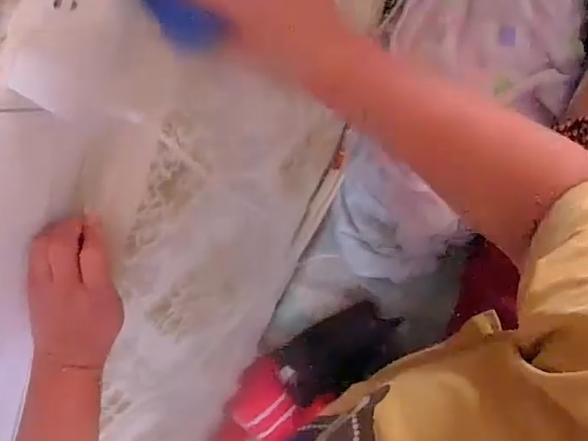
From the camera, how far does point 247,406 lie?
99.7 cm

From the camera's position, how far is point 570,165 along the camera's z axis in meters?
0.34

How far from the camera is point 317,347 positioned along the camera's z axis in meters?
1.02

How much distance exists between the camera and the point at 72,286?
39.8 centimetres

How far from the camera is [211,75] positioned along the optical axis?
417mm

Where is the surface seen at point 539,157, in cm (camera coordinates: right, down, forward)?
(17.1, -3.5, 34.4)

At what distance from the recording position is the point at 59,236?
397 mm

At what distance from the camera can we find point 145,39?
37.2 centimetres

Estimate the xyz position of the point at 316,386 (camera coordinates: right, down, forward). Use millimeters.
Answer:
(51, 328, 1018)

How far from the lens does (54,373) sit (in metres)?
0.40

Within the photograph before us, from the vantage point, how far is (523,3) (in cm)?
68.4

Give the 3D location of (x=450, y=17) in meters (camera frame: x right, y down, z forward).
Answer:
(0.235, -0.279, 0.714)
